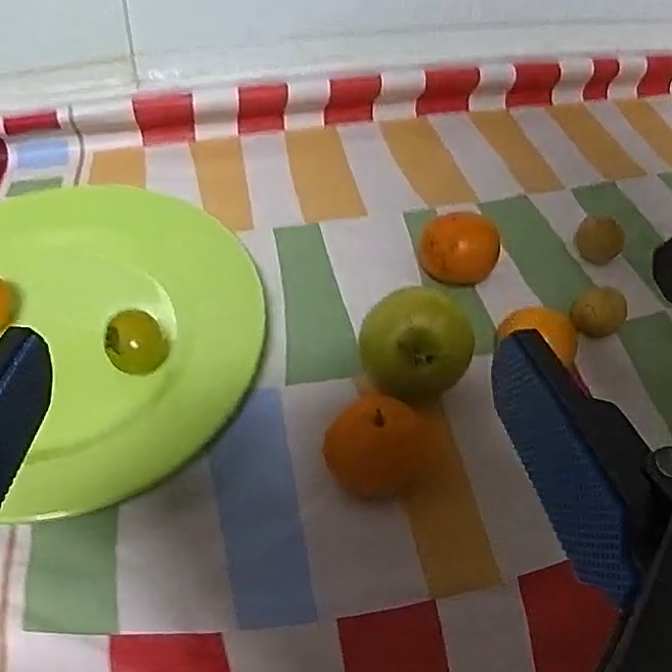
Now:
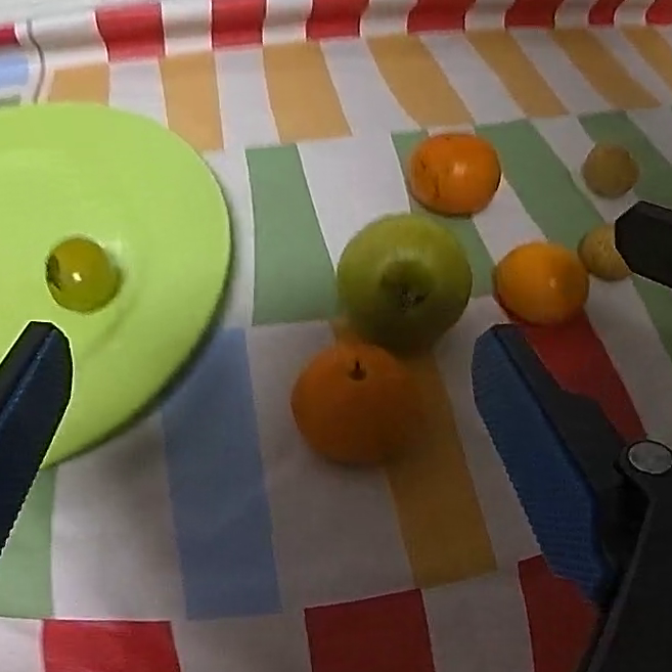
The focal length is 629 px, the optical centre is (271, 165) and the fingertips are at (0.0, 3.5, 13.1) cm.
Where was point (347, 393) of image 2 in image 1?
[371, 438]
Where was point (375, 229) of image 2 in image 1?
[391, 300]
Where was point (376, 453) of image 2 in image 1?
[395, 489]
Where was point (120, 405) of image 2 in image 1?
[173, 454]
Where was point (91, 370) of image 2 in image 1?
[145, 425]
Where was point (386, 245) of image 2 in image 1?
[400, 314]
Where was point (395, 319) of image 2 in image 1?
[409, 376]
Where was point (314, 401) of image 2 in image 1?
[342, 446]
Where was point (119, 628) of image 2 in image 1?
[176, 640]
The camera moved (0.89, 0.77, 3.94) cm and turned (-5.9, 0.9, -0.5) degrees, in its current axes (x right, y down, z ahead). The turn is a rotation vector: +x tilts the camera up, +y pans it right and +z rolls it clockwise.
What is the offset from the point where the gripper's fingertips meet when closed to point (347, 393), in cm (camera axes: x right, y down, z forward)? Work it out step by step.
Match in image 1: (371, 438)
Lens distortion: too large to triangulate
Estimated depth ~ 18.0 cm
Right of the camera ~ 2.3 cm
Down from the camera ~ 6.9 cm
Offset = (right, down, depth) - fingertips = (2.3, 6.9, 18.0) - (0.0, 3.5, 13.1) = (2.3, 3.4, 4.9) cm
Would the fingertips close on that exact spot? no
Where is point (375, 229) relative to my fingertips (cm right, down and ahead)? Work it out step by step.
Match in image 1: (391, 300)
Lens distortion: small
With the camera's turn undone = (391, 300) rotated by (5.9, -0.9, 0.5) degrees = (378, 234)
Parallax in y = 234 - 229 = 5 px, too small to triangulate
Estimated depth ~ 21.8 cm
Right of the camera = (x - centre x) * depth / focal length = (375 - 271) * 21.8 / 629 = 3.6 cm
Down from the camera = (y - centre y) * depth / focal length = (229 - 165) * 21.8 / 629 = 2.2 cm
Offset = (right, down, depth) - fingertips = (3.6, 2.2, 21.8) - (0.0, 3.5, 13.1) = (3.6, -1.3, 8.7) cm
Would the fingertips close on that exact spot? no
